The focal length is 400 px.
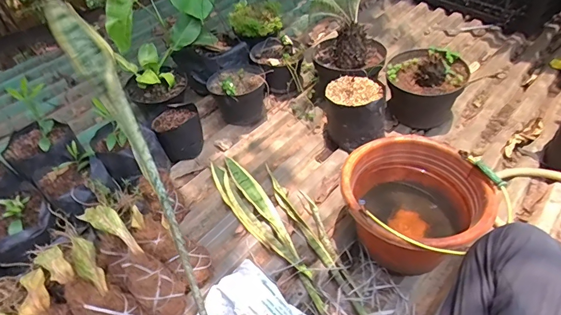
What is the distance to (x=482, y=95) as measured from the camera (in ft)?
4.087

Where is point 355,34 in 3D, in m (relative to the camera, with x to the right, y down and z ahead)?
(0.210, -0.345, 1.117)

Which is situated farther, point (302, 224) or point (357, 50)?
point (357, 50)

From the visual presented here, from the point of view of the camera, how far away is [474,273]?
0.543m

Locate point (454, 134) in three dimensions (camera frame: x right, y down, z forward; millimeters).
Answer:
(497, -67, 1143)

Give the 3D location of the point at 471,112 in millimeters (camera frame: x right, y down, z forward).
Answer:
(573, -136, 1199)

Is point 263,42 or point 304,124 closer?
point 304,124

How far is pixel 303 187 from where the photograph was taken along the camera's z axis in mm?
1020

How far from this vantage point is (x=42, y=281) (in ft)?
2.300

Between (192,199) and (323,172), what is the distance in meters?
0.346

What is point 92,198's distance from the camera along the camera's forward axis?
0.863 meters

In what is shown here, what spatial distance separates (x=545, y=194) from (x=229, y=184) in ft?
2.480

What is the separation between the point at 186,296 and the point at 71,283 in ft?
0.693

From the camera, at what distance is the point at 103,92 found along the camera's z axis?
1.349 ft

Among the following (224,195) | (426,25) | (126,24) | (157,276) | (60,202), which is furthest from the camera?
(426,25)

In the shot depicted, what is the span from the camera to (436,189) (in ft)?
2.820

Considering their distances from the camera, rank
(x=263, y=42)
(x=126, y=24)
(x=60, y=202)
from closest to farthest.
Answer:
1. (x=60, y=202)
2. (x=126, y=24)
3. (x=263, y=42)

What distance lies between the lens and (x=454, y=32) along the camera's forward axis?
1597mm

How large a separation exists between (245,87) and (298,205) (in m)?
0.392

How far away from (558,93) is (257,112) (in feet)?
2.990

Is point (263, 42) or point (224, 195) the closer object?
point (224, 195)

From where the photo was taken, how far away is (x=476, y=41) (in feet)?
5.053

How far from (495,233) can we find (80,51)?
1.801 feet
